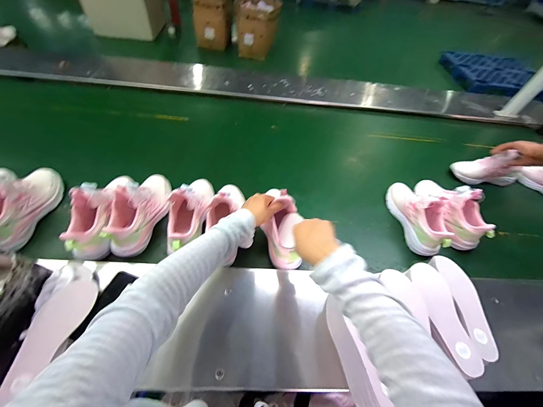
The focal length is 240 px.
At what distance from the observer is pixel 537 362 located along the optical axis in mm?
554

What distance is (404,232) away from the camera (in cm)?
70.5

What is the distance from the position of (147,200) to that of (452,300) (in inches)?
28.84

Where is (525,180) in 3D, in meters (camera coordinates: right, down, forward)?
(0.910, -0.084, 0.850)

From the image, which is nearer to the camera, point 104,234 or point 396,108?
point 104,234

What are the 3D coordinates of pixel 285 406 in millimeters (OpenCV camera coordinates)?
(33, 465, 542)

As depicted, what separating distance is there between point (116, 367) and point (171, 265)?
15.1 centimetres

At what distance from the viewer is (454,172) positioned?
861 millimetres

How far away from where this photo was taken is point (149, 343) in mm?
323

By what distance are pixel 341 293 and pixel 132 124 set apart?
108.7 centimetres

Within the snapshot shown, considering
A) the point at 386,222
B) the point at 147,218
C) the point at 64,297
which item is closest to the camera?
the point at 64,297

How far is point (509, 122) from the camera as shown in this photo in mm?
1151

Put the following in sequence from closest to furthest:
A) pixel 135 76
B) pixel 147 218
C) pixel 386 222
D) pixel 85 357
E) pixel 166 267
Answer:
pixel 85 357, pixel 166 267, pixel 147 218, pixel 386 222, pixel 135 76

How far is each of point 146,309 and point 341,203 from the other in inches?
24.82

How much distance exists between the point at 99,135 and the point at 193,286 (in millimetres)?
933

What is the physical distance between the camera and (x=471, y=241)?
0.658 meters

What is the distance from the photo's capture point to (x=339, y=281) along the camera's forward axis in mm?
325

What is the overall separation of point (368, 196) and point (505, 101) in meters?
0.983

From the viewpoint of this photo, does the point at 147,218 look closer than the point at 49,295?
No

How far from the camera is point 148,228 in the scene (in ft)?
2.017

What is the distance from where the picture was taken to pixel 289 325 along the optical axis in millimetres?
654

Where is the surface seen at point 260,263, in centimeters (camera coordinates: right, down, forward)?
(-3.1, 16.2, 63.5)

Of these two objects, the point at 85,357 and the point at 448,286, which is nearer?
the point at 85,357
